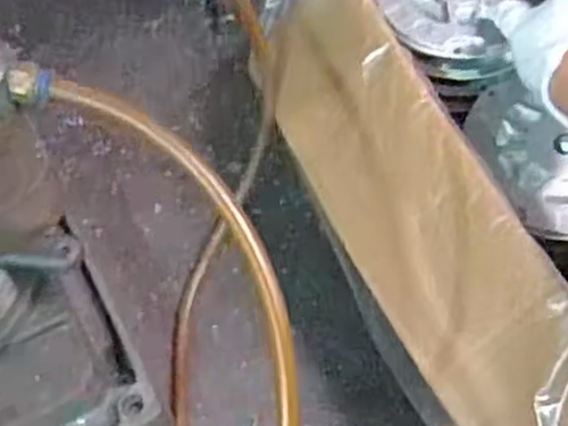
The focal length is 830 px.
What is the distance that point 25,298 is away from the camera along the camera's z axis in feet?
2.074

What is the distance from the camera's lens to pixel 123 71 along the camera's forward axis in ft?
2.778

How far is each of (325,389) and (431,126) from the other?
250mm

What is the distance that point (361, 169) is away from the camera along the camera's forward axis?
23.02 inches

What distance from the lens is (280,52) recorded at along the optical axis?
2.123 feet

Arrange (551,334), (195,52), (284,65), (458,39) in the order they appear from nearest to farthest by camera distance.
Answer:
(551,334)
(458,39)
(284,65)
(195,52)

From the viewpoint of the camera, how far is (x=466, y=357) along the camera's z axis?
0.522 metres

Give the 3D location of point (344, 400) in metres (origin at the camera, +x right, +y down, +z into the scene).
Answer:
(0.050, 0.155, 0.677)

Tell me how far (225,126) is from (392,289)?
0.951 ft

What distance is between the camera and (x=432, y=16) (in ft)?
1.962

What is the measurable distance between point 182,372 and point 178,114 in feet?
0.909

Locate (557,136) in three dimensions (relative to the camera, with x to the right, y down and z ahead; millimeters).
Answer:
(190, -53, 569)

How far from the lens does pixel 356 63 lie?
593 mm

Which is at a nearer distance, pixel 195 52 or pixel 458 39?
pixel 458 39

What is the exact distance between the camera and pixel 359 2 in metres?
0.596

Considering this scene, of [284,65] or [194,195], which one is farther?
[194,195]

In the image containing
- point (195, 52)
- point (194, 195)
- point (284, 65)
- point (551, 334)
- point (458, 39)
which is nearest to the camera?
point (551, 334)

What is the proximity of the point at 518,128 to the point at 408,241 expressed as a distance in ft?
0.373

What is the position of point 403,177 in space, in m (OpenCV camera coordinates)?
(0.081, -0.024, 0.560)

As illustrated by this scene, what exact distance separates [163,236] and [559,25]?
39.0 centimetres

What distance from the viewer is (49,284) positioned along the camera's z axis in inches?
25.48

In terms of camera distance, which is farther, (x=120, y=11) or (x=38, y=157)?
(x=120, y=11)

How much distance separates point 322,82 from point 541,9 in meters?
0.168
